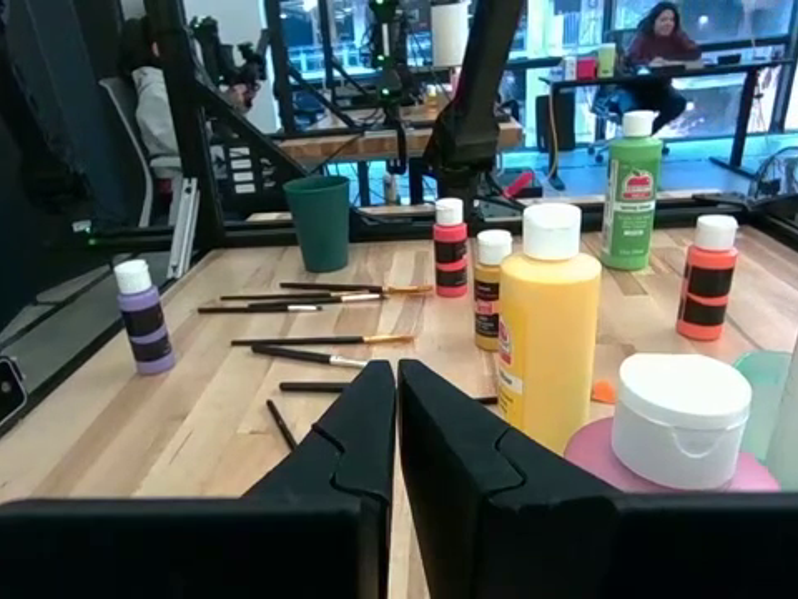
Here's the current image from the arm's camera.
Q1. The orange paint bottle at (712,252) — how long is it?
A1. Maybe 4.1 inches.

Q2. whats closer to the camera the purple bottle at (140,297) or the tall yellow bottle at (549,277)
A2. It's the tall yellow bottle.

